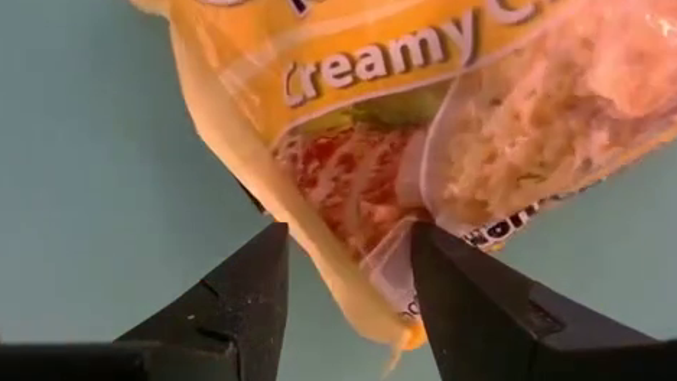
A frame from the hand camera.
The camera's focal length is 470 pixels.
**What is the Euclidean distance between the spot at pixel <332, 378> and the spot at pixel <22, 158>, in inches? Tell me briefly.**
Close to 5 inches.

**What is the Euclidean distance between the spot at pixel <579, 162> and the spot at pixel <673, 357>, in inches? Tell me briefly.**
Close to 3 inches.

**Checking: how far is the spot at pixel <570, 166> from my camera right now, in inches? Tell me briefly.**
4 inches from the camera.

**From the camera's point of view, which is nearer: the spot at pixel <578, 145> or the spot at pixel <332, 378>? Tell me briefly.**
The spot at pixel <578, 145> is closer.

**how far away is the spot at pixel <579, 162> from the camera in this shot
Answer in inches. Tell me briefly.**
The camera is 4 inches from the spot at pixel <579, 162>.

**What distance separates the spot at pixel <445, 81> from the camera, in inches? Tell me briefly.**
Approximately 4 inches.

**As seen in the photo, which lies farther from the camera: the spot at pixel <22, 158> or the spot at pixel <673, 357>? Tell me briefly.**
My answer is the spot at pixel <22, 158>.

